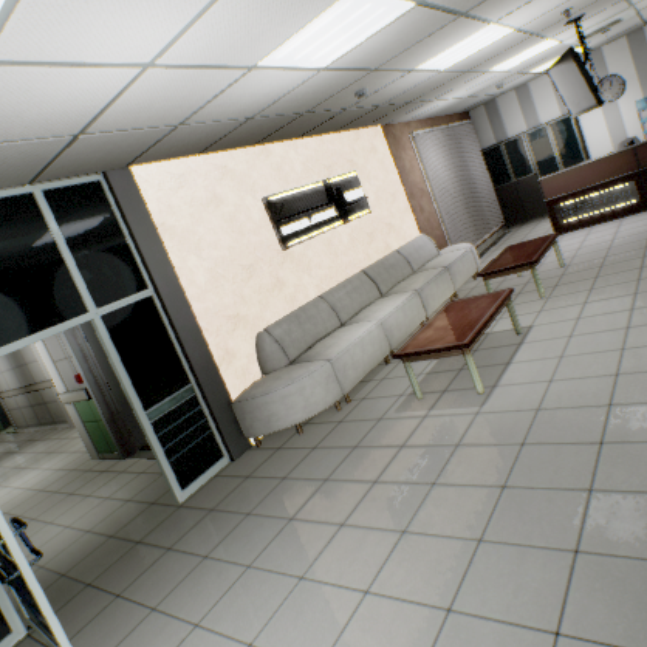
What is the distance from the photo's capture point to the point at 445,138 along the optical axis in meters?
11.3

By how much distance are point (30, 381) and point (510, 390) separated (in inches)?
414

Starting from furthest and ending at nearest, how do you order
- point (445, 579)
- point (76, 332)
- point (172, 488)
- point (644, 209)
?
point (644, 209) > point (76, 332) > point (172, 488) > point (445, 579)

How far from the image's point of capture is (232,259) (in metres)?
5.89

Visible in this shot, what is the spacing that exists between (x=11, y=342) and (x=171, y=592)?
2.33 m

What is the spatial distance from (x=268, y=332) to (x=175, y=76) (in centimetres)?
321

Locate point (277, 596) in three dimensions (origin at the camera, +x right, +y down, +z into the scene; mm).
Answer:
(-292, 1670, 3089)

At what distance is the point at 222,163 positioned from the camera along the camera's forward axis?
19.8ft

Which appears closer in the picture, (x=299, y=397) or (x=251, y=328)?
(x=299, y=397)

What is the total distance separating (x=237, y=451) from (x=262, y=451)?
290mm

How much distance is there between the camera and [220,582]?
3.43 meters

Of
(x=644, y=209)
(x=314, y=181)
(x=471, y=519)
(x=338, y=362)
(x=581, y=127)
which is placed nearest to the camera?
(x=471, y=519)

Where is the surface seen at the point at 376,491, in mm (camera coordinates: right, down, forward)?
(386, 1254, 3796)

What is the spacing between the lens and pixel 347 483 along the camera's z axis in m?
4.06

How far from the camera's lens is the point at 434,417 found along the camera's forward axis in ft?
15.1

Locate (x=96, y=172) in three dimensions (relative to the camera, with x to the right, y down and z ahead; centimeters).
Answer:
(-226, -150, 473)

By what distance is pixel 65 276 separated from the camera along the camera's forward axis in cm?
438

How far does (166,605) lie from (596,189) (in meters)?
9.73

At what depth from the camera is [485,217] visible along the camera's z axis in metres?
12.3

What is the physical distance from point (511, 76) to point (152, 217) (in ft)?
27.5

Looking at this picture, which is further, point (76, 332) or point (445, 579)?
point (76, 332)

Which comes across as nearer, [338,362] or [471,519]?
[471,519]

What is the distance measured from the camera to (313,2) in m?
3.04
